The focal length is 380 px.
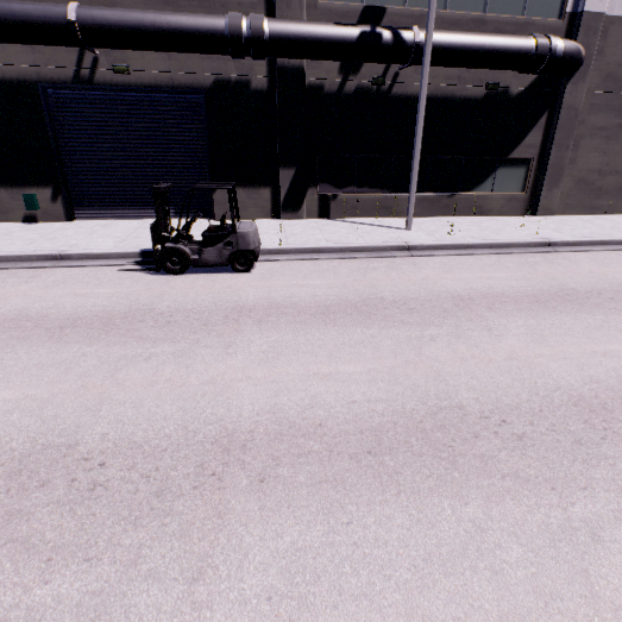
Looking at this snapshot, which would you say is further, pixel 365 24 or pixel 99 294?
pixel 365 24

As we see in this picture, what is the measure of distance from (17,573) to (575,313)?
9.66 metres

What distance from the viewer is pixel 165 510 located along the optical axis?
4.04 meters

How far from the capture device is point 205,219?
14595mm

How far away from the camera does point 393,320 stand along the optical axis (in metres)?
7.74

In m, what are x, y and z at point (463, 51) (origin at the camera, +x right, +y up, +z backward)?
(4.99, 8.49, -11.65)

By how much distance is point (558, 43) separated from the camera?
1188cm

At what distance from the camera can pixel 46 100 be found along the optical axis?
12309mm

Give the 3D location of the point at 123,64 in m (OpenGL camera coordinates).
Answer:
(-6.01, 7.93, -11.91)

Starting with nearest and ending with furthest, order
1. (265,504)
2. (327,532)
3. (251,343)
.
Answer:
1. (327,532)
2. (265,504)
3. (251,343)

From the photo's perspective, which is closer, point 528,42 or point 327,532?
point 327,532

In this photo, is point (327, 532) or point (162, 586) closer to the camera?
point (162, 586)

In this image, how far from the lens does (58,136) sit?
1292cm

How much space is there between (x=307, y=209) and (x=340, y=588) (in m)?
13.1

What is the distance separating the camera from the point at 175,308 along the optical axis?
818 centimetres

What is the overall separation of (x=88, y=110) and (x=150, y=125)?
196 centimetres

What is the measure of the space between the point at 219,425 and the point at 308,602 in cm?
233

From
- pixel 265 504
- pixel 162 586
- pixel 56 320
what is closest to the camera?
pixel 162 586

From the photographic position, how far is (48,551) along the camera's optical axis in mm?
3702

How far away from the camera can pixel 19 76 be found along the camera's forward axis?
1184 cm

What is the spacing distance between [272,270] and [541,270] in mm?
7594

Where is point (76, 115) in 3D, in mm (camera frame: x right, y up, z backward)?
(-7878, 6621, -12716)

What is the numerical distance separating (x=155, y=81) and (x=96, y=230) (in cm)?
531
